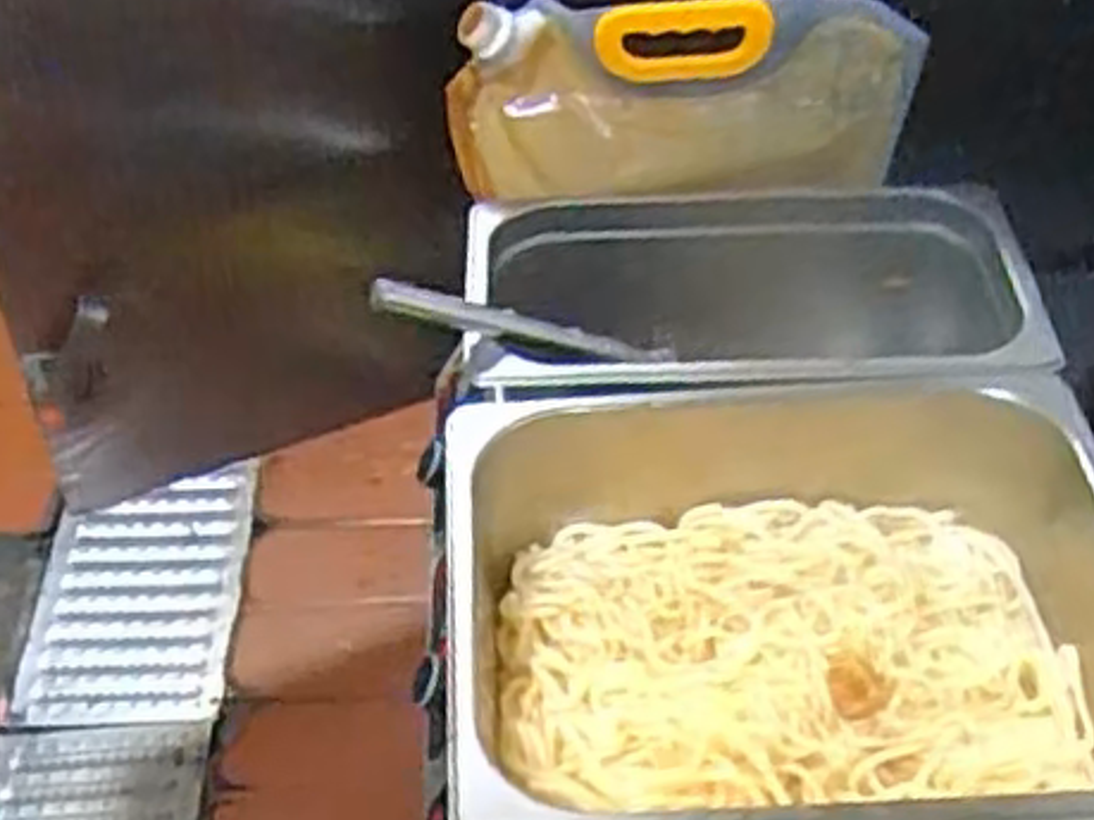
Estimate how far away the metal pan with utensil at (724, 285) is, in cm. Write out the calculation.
Endpoints: (464, 297), (1034, 278)
Real size ≈ 33.2 cm
Size in the image = √((1034 - 464)² + (297 - 278)²) = 570 px
Focal length ≈ 1430 px
Distance from the camera = focal length · real size / size in the image = 1430 · 33.2 / 570 = 83.3 cm
